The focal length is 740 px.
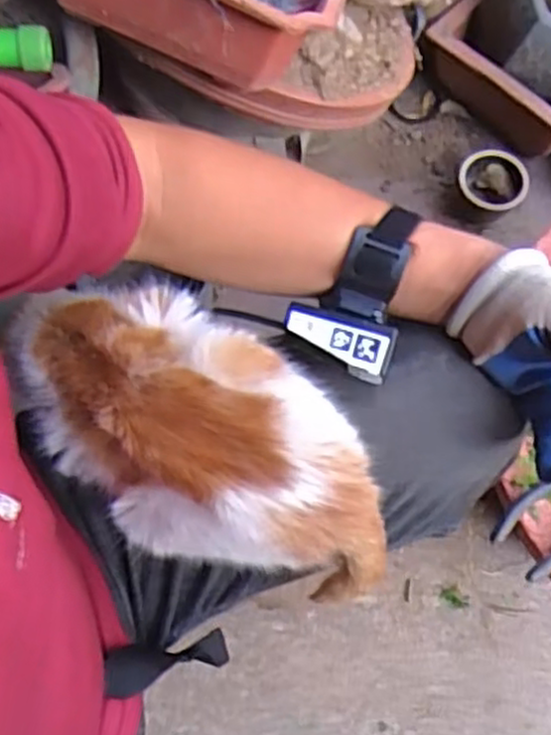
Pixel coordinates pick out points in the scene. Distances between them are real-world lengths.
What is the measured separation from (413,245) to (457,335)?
6.5cm

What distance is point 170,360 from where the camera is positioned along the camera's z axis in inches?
15.48

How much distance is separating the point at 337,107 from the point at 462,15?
310 mm

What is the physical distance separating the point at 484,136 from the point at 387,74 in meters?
0.274

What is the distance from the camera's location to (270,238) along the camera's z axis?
17.31 inches

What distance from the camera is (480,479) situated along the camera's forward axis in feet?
1.562

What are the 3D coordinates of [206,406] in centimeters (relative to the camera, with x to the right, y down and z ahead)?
(-3.4, 1.9, 37.2)

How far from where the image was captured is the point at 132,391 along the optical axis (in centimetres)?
38.3

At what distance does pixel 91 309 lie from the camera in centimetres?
44.5

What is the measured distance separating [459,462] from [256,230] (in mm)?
188

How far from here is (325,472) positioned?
14.56 inches

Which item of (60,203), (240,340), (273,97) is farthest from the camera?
(273,97)

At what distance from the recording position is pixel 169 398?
37.7 cm

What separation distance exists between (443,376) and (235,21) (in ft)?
1.193

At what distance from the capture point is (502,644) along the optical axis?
0.803 metres

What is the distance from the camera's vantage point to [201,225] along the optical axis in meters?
0.438

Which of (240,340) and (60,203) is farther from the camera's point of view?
(240,340)

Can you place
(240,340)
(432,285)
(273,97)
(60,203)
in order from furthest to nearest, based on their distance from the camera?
(273,97) → (432,285) → (240,340) → (60,203)

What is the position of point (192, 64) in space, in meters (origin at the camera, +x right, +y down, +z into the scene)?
(-0.079, -0.288, 0.695)

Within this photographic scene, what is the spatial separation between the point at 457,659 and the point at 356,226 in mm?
550

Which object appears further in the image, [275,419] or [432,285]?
[432,285]

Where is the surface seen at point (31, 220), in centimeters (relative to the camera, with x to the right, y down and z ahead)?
(-10.9, -6.6, 33.3)
